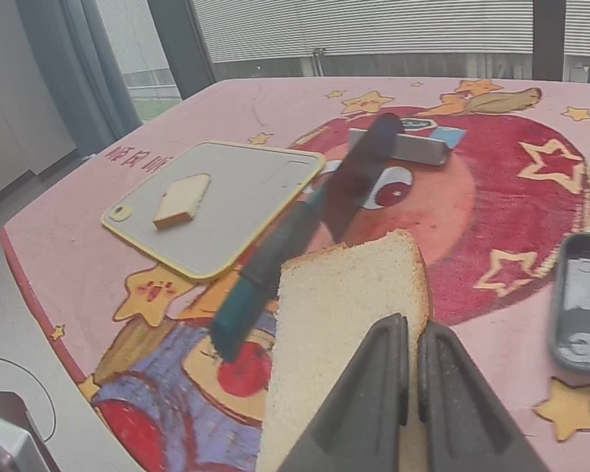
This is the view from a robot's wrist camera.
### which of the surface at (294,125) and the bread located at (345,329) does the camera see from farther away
The surface at (294,125)

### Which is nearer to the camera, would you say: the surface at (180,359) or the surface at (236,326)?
The surface at (236,326)

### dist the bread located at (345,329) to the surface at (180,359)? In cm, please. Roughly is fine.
20 centimeters

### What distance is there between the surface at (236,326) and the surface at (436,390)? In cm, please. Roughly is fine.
15 centimeters

